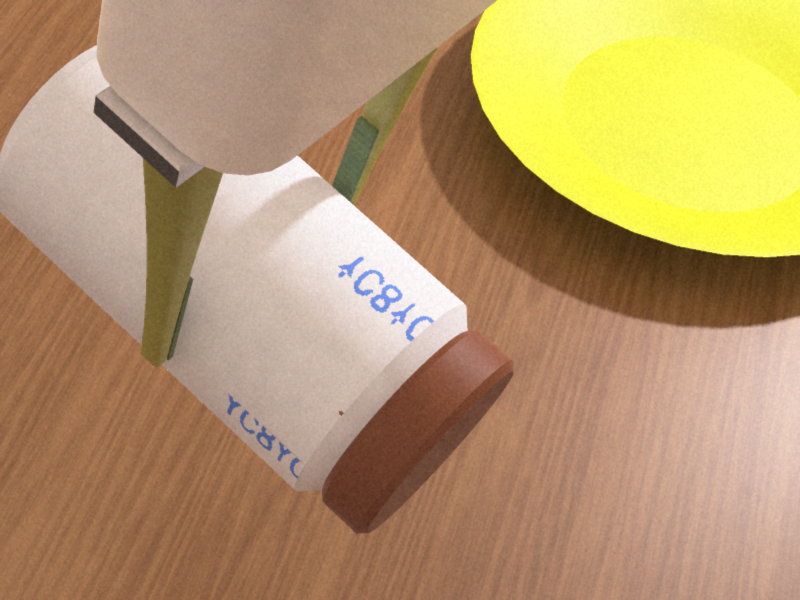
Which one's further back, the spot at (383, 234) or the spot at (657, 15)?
The spot at (657, 15), I'd say.
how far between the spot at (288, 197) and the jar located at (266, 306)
Somewhere around 2.9 cm.
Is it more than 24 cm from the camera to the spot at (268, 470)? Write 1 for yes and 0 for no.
1
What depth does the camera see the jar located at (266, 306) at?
The camera is 34.9 cm from the jar located at (266, 306).
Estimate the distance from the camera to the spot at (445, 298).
Maybe 36.3 cm.
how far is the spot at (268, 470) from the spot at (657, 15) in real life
roughly 29.3 cm
